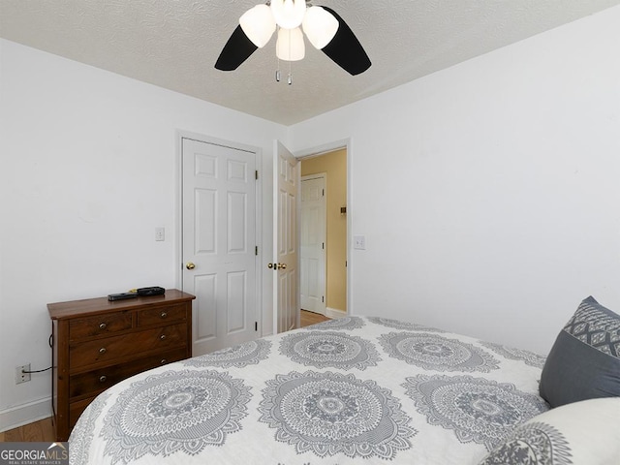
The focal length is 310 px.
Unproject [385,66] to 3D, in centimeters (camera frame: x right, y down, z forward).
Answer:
(53, -118, 219)

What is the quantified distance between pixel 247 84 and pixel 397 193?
148 centimetres

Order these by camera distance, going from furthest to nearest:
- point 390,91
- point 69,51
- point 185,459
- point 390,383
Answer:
1. point 390,91
2. point 69,51
3. point 390,383
4. point 185,459

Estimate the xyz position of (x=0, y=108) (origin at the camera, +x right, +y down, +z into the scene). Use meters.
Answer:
(-1.90, -0.76, 1.90)

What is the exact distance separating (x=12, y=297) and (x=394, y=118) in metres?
2.96

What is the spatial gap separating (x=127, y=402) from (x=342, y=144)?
2537 mm

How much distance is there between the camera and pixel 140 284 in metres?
2.46

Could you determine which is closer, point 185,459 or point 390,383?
point 185,459

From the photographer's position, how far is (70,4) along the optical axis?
1590mm

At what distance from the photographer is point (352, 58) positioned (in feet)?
4.85

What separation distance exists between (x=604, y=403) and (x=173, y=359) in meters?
2.29

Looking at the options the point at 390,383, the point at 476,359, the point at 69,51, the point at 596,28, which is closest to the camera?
the point at 390,383

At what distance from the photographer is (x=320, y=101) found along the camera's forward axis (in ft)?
9.11

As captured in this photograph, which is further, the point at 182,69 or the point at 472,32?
the point at 182,69

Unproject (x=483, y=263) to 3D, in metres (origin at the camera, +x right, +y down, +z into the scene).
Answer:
(1.16, 0.21, 2.05)

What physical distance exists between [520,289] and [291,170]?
7.17 feet

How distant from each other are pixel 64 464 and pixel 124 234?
155 cm

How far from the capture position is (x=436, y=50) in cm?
200

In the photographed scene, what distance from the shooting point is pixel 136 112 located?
2.43 m

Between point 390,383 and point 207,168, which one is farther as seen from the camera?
point 207,168

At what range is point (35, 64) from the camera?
79.2 inches

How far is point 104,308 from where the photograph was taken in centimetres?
192

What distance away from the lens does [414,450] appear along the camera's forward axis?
0.75 metres
